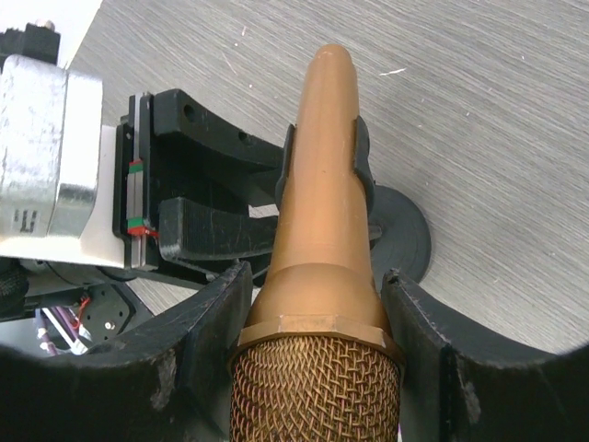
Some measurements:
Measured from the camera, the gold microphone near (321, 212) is 134 millimetres away.
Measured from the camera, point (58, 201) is 112 millimetres away.
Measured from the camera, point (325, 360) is 93 millimetres away.
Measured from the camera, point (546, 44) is 317 millimetres away.
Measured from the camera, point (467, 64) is 345 millimetres away.
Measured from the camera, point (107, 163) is 166 millimetres away.
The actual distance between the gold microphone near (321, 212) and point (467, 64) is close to 291 millimetres.
